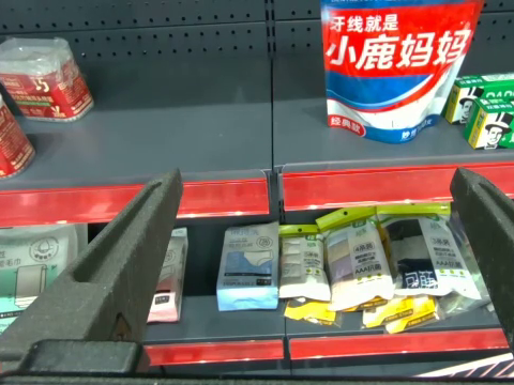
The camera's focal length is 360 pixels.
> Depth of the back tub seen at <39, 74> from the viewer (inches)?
about 16.1 in
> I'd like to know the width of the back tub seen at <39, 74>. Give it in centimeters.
about 9.1 cm
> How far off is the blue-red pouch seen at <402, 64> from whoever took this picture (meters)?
about 0.340 m
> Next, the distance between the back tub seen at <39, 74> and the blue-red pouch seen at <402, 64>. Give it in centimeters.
about 39.7 cm
